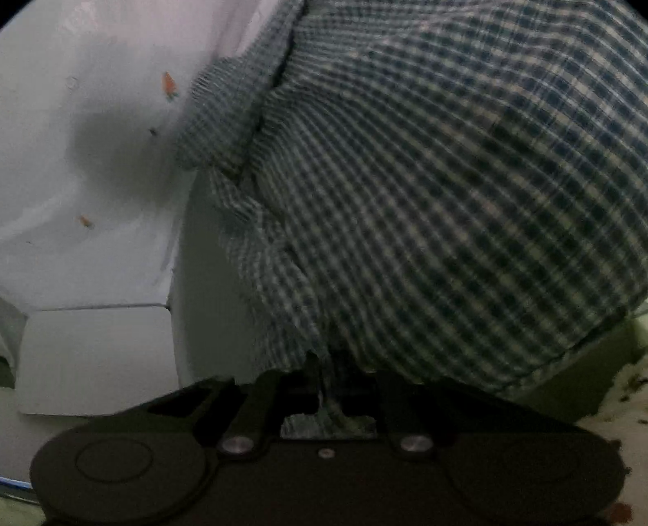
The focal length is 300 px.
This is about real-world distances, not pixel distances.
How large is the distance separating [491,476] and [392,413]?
3.1 cm

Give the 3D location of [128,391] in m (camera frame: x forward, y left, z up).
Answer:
(0.679, 0.564, -0.355)

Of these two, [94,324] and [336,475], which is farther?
[94,324]

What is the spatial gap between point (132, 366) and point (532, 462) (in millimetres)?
964

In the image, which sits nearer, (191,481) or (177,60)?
(191,481)

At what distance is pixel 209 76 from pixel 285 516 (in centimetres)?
67.7

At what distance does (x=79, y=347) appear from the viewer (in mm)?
676

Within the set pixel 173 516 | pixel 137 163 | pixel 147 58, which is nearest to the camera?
pixel 173 516

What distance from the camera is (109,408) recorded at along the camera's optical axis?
2.018 feet

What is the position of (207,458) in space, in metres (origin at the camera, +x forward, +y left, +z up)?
(0.048, 0.024, -0.038)

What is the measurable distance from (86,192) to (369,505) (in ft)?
2.667

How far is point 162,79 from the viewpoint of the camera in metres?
0.474

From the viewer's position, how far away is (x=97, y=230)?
25.11 inches

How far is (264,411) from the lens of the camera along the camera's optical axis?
0.068 meters

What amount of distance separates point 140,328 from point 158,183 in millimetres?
477

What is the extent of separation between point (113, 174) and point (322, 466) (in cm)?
76.2

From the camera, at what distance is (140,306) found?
87.9 centimetres

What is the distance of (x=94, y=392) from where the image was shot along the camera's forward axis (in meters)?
0.624

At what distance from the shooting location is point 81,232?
615mm

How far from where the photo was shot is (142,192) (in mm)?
642

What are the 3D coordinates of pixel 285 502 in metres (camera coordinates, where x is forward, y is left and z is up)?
(0.038, 0.007, -0.039)

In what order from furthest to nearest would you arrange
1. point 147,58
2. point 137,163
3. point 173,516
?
point 137,163 → point 147,58 → point 173,516

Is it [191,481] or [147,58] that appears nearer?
[191,481]
